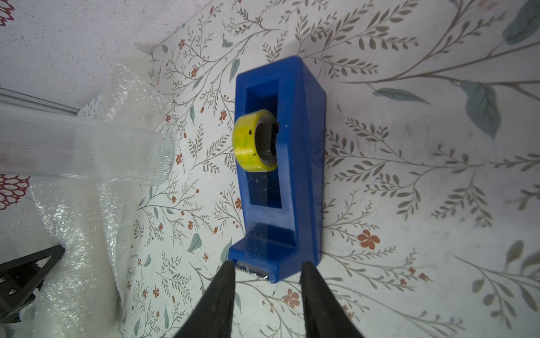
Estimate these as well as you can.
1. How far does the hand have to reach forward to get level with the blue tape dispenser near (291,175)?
4.8 cm.
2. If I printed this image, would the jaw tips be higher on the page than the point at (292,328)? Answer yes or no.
Yes.
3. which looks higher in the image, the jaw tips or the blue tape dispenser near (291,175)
The blue tape dispenser near (291,175).
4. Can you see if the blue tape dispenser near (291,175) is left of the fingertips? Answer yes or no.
No.
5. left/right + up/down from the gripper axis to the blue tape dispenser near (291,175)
1.5 cm to the right, 2.6 cm up.
